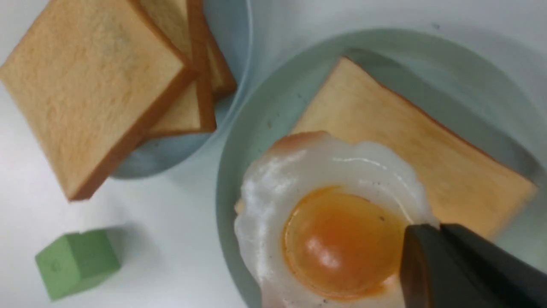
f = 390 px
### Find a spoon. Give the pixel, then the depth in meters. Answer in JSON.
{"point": null, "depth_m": null}

### Give the pixel coordinates of a blue plate. Answer in JSON.
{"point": [230, 38]}

### Please tell me the depth of the surface at (329, 117) as seen from the camera. I need it in meters. Answer in JSON.
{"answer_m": 0.222}

### How far away does the surface at (180, 177) sit from the point where this was shot (meters)? Answer in JSON.
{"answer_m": 0.282}

